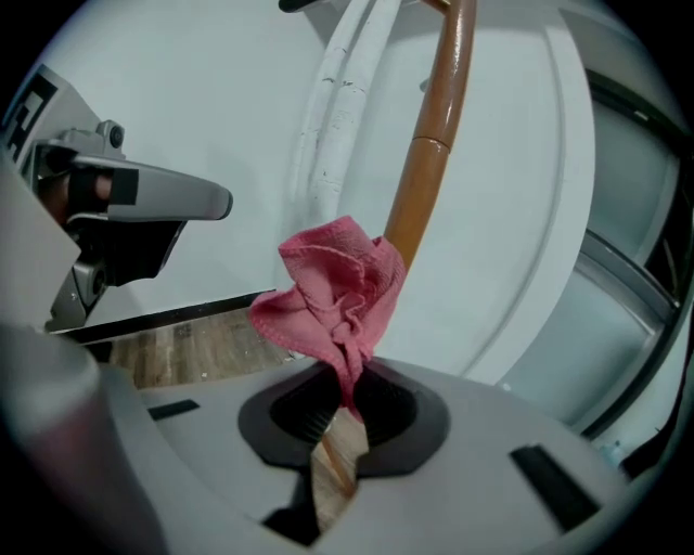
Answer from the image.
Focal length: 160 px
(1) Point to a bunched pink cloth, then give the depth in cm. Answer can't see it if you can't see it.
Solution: column 331, row 298, 10 cm
